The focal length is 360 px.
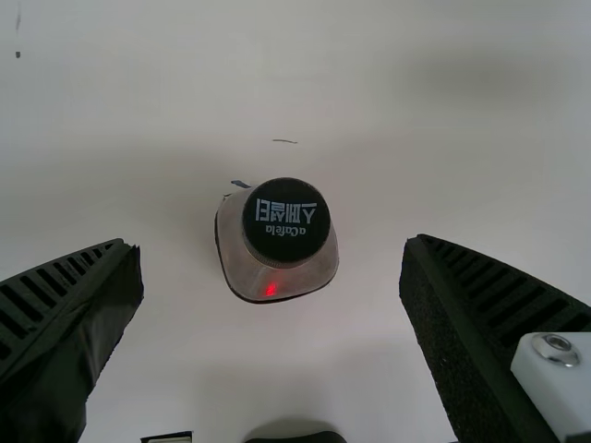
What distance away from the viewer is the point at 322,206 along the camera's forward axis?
16.2cm

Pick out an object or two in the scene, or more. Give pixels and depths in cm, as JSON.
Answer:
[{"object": "bottle", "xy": [283, 222], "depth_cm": 15.7}]

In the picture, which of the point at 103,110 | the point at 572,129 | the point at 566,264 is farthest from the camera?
the point at 572,129

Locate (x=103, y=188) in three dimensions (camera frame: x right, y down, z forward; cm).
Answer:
(-16.7, -2.4, 31.2)

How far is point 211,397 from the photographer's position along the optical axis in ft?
0.936

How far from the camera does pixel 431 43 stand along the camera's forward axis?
0.397m

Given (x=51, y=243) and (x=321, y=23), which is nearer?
(x=51, y=243)

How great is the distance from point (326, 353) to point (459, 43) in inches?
14.28

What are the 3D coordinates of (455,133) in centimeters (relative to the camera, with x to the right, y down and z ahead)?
(16.7, -8.6, 37.3)

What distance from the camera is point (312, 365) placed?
0.302 m

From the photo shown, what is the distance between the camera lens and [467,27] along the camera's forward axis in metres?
0.409

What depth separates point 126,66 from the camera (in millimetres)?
342

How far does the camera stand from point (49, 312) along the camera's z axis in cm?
8.0

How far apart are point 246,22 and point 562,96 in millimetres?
361

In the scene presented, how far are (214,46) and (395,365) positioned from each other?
1.137ft

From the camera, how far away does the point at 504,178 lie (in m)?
0.368

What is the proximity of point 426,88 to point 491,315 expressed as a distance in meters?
0.355

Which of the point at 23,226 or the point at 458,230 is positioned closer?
the point at 23,226
